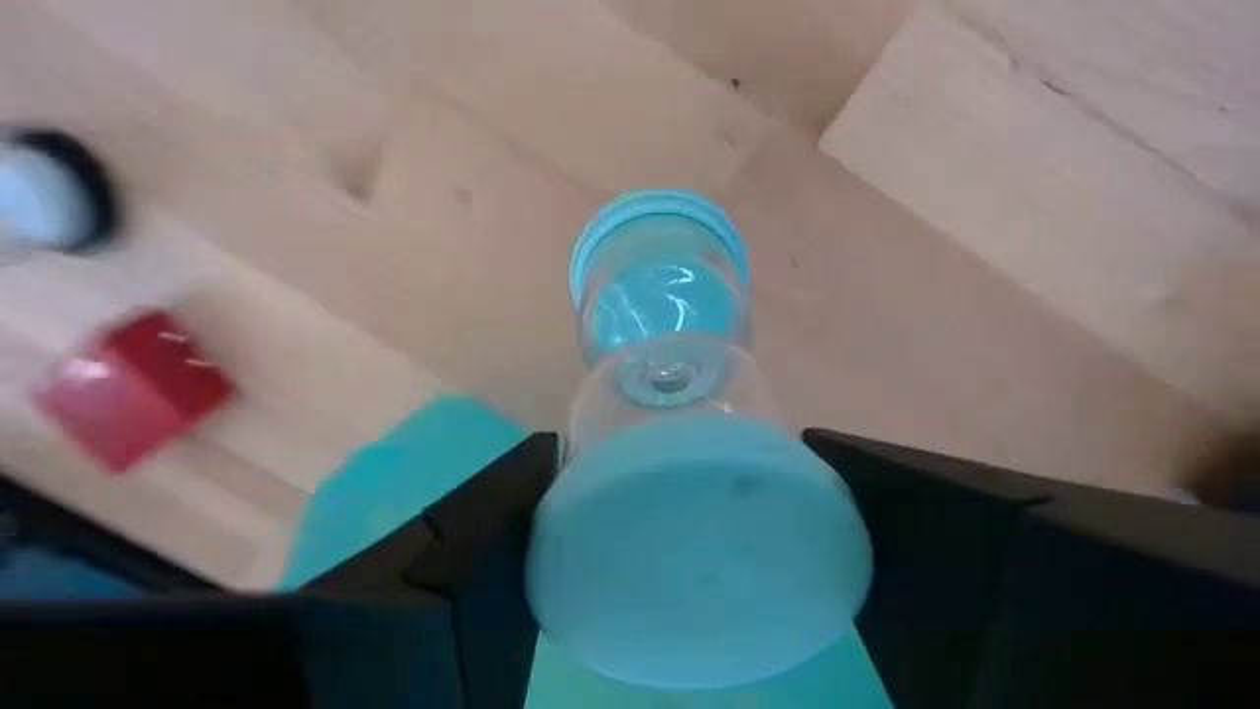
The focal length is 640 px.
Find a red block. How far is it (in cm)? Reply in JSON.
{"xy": [128, 392], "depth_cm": 23.6}
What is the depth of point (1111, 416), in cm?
20.9
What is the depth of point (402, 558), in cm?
6.3
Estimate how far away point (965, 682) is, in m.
0.065
